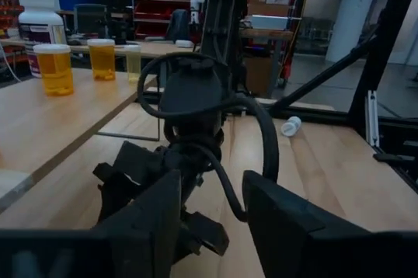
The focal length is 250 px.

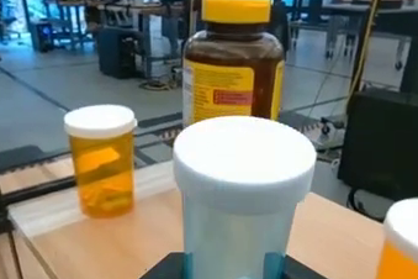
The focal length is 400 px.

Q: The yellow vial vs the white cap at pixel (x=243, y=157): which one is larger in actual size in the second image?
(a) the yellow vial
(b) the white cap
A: (a)
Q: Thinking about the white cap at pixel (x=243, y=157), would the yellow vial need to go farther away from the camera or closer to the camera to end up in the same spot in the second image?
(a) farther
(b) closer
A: (b)
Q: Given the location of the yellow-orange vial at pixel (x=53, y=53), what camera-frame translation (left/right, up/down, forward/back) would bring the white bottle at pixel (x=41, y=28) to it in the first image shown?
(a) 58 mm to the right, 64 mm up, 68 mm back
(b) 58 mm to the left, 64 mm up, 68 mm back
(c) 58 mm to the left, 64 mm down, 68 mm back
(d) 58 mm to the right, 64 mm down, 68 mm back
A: (d)
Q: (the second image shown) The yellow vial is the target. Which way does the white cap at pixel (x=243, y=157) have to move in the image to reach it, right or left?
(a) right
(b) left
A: (b)
